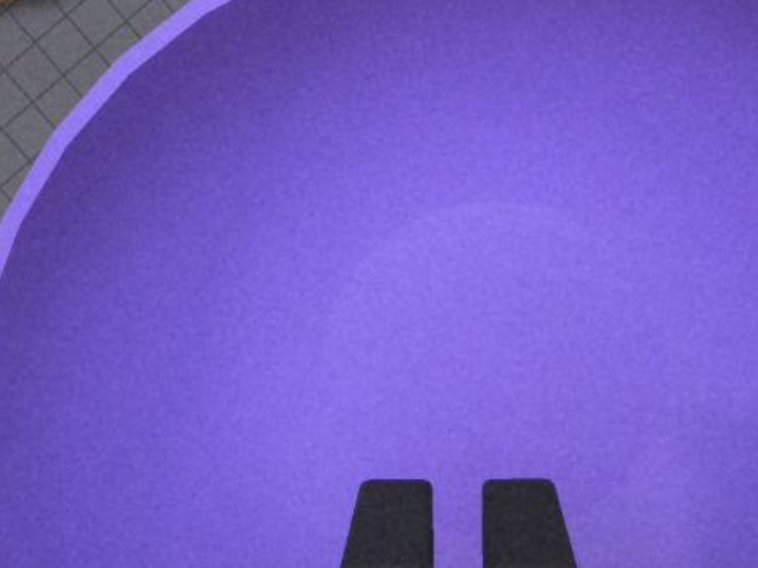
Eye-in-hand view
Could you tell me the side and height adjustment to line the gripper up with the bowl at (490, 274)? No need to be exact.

It needs 1 cm right and 2 cm up.

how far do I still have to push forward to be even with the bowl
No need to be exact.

Close to 8 cm.

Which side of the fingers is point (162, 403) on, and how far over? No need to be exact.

Roughly 6 cm left.

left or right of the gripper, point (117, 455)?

Looks like left.

